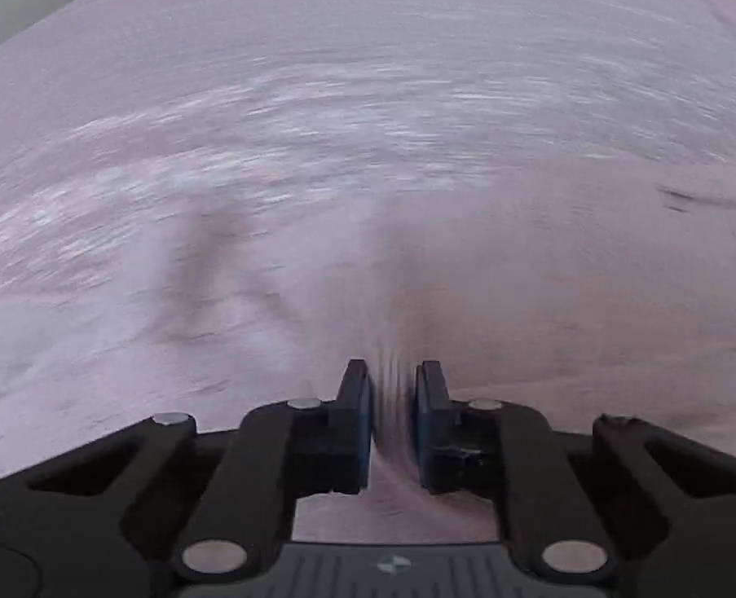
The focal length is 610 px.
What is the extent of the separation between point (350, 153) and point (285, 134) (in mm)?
51

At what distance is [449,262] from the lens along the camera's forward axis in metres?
0.245

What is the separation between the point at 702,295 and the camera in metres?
0.208

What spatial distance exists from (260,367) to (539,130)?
20.6 centimetres

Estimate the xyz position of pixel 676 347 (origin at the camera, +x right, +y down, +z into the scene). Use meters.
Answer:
(0.105, 0.019, 0.191)

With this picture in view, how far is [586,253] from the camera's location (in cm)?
23.7

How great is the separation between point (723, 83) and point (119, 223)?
384mm

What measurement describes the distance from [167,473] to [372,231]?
0.193 metres

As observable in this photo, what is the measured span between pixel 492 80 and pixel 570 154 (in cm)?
10.7

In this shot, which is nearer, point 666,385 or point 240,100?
point 666,385

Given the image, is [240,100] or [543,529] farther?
[240,100]

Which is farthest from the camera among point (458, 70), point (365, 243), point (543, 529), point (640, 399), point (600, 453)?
point (458, 70)

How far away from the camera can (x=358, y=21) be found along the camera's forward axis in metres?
0.500

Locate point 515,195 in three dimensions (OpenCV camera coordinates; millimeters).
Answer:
(68, -47, 273)

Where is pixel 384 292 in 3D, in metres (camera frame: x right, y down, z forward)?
(0.006, -0.002, 0.237)

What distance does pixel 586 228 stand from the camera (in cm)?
24.7

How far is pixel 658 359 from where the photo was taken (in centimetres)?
18.8

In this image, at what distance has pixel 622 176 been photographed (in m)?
0.269

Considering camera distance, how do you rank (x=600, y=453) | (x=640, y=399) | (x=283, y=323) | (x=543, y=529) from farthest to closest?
(x=283, y=323) → (x=640, y=399) → (x=600, y=453) → (x=543, y=529)

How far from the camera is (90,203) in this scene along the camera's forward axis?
32.5cm

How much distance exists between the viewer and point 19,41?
0.696 metres

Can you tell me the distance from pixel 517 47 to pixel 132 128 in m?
0.284

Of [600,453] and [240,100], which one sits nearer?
[600,453]
